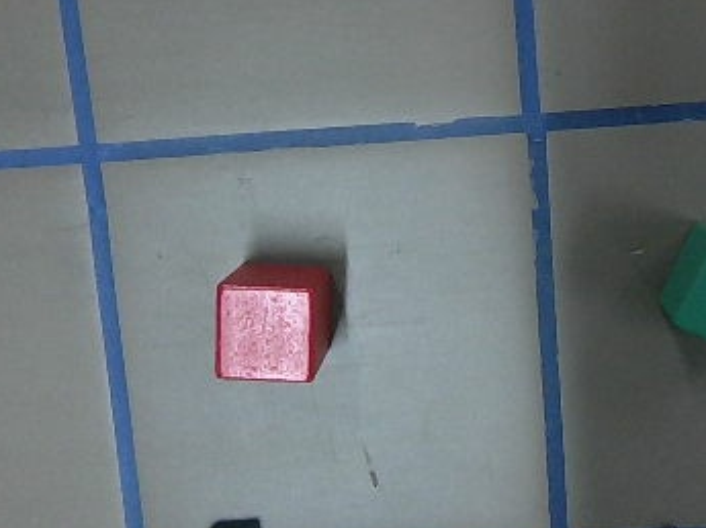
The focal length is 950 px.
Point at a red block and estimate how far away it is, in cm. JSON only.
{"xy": [273, 308], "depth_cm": 47.1}
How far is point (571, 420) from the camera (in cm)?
52.7
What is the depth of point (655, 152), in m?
0.505
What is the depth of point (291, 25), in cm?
49.8
